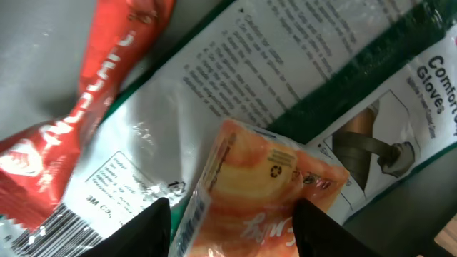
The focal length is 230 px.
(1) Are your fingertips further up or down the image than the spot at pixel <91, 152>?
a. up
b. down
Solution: b. down
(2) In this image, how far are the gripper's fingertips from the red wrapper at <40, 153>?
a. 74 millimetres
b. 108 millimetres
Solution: a. 74 millimetres
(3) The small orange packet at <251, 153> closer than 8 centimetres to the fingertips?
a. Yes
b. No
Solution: a. Yes
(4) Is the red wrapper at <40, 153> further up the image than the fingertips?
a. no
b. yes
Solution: b. yes
